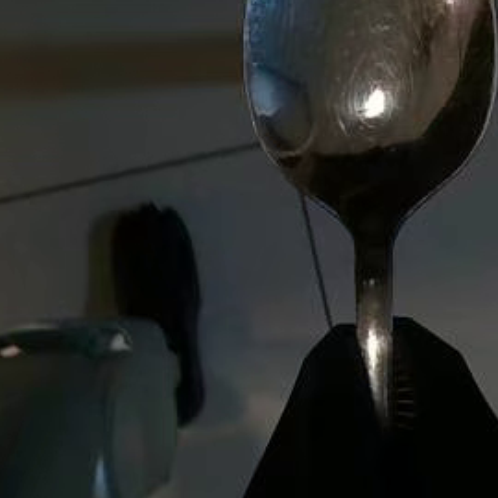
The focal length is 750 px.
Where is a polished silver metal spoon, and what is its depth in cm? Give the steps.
Position in the image: (371, 21)
Opposite edges: (255, 125), (486, 125)
Apparent span = 486 - 255 = 231 px
Physical span ≈ 3.6 cm
Depth = focal length * physical span / apparent span = 750 * 3.6 / 231 = 11.7 cm
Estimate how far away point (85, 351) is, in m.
0.32
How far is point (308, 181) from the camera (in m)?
0.12
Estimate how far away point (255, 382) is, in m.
0.65
